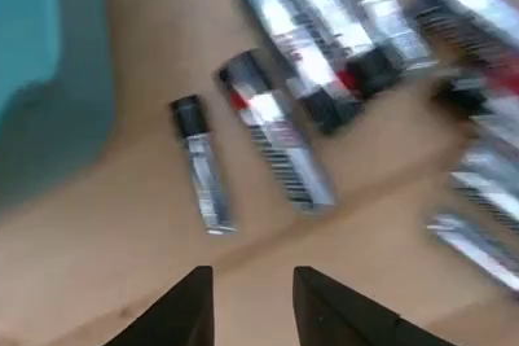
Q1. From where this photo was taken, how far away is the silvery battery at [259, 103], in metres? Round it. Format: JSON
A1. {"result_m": 0.12}

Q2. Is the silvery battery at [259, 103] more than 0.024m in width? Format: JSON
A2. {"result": false}

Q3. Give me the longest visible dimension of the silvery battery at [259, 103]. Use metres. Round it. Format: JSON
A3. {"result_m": 0.05}

